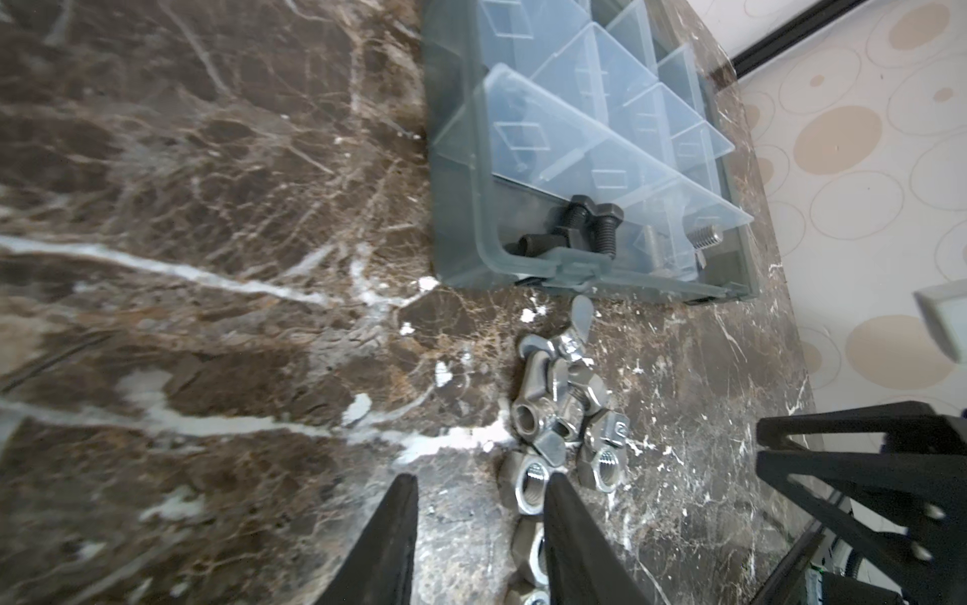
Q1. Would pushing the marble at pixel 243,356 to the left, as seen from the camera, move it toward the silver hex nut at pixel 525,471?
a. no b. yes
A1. a.

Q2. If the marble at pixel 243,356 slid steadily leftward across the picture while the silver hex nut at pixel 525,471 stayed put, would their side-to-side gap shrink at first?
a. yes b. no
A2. b.

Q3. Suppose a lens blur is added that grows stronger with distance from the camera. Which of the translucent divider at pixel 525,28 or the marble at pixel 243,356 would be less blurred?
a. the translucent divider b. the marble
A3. b.

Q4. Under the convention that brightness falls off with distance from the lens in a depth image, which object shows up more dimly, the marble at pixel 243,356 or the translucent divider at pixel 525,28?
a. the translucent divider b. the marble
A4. a.

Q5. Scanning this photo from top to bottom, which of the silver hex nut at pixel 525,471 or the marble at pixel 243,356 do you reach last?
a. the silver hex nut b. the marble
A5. a.

